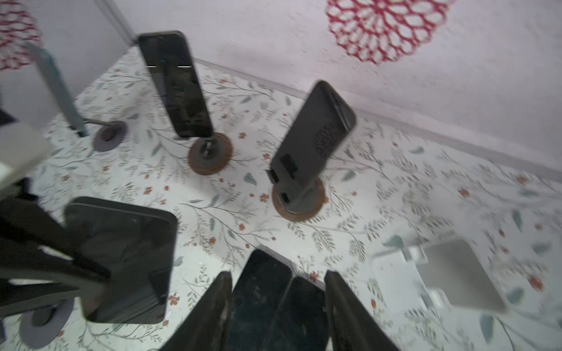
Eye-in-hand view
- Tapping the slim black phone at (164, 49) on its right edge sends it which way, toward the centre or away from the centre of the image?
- Away from the centre
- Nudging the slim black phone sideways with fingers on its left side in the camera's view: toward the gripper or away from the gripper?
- Toward the gripper
